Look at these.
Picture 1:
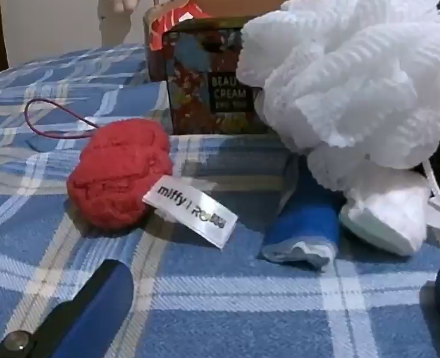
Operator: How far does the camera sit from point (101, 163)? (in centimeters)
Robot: 14.0
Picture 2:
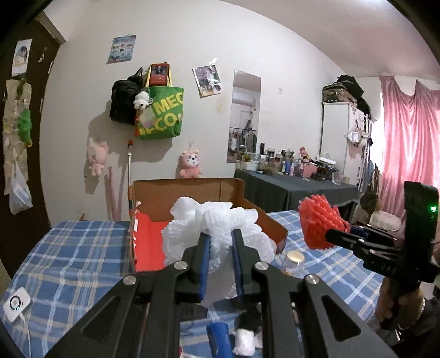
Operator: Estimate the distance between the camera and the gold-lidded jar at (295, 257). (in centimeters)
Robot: 27.3
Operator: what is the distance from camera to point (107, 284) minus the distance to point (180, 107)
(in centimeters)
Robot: -80.5
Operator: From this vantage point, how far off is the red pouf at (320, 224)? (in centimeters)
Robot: 18.1
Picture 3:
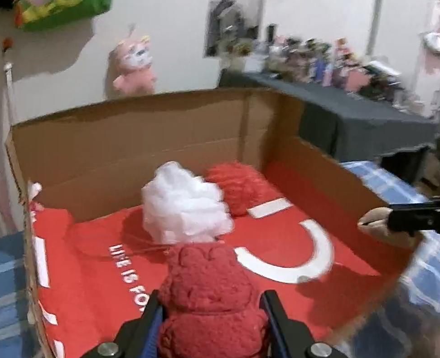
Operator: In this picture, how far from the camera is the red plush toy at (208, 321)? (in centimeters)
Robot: 8.4
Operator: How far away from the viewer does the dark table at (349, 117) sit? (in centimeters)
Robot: 80.3
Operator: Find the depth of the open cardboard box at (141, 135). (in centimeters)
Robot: 30.1
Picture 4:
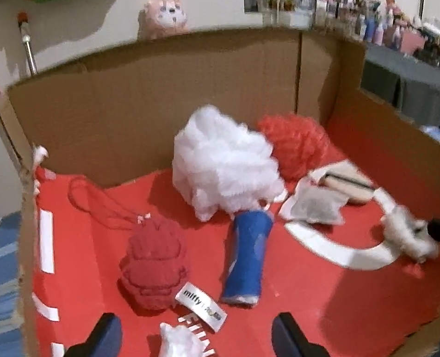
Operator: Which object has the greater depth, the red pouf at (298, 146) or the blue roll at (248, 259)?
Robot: red pouf
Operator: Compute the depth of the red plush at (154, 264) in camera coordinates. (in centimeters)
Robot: 16.9
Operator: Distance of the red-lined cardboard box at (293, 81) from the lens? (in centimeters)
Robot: 30.4
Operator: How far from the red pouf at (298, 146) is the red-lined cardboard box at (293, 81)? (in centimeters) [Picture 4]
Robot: 9.3
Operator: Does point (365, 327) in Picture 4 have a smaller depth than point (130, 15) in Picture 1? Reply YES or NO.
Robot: YES
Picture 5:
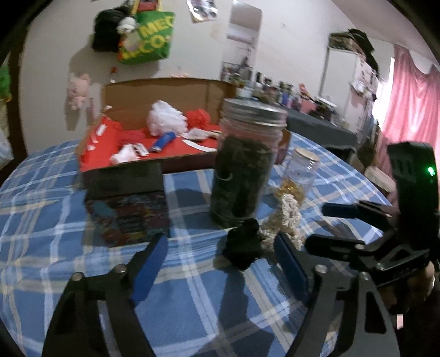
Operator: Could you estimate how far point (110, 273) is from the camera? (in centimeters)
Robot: 6.3
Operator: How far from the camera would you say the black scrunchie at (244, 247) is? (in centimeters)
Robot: 13.6
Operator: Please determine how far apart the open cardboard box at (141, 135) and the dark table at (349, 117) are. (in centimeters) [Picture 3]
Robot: 72.2
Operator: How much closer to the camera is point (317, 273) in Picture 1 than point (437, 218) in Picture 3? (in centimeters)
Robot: 6.0
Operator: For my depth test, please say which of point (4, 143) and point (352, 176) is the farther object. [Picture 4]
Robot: point (4, 143)
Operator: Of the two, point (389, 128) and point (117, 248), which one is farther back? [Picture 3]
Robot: point (389, 128)
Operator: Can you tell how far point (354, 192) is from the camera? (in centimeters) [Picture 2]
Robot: 134.6
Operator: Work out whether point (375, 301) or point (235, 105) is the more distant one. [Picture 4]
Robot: point (235, 105)
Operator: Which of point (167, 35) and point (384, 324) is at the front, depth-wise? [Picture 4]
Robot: point (384, 324)
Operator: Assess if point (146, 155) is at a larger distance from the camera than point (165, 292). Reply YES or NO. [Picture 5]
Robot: YES
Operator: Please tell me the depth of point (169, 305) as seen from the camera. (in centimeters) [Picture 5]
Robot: 10.5
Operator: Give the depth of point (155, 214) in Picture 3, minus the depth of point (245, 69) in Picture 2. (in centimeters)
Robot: -102.2
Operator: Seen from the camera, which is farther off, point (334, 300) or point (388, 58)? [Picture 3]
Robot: point (388, 58)
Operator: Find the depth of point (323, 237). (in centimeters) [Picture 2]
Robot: 17.7
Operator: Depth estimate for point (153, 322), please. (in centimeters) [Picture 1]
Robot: 10.3
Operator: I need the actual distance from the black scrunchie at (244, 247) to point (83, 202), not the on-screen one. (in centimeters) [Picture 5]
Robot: 13.5
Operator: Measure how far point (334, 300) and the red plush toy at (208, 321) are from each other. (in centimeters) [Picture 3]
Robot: 21.3
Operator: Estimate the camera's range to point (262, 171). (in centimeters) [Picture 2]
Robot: 140.7
